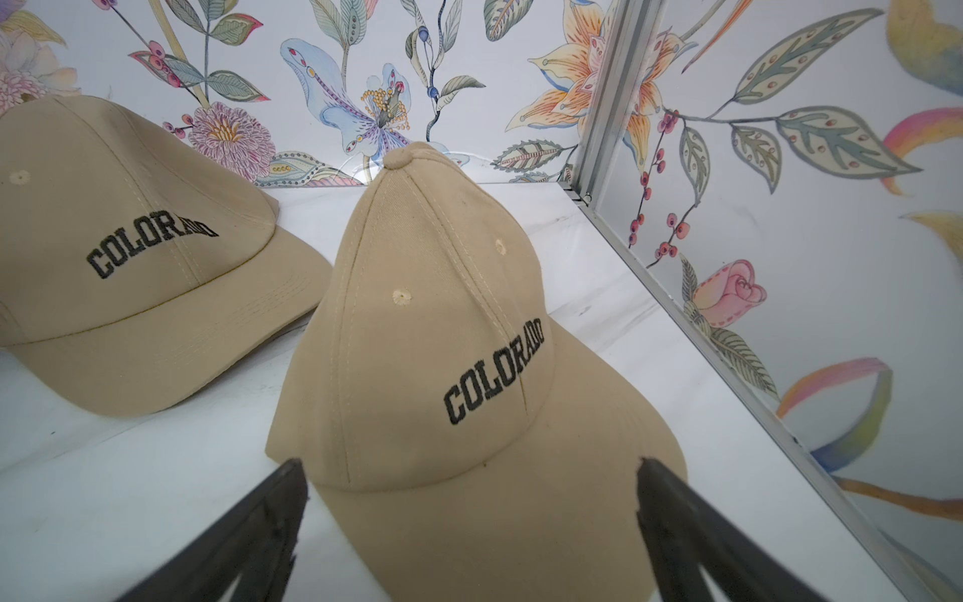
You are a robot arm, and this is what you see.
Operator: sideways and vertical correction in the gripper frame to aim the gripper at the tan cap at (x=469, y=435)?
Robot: left: 0.1 centimeters; down: 4.3 centimeters
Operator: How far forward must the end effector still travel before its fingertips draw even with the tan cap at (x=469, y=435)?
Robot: 5.3 centimeters
